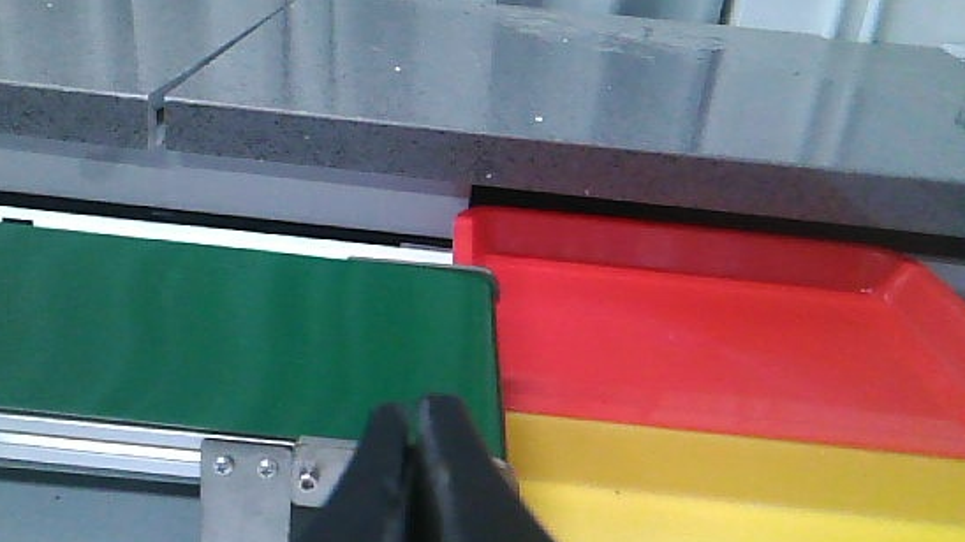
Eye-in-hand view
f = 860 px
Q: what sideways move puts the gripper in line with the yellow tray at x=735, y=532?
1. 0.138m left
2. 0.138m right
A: 2.
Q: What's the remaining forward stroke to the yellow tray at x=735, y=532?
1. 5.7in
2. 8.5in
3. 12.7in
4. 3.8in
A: 2.
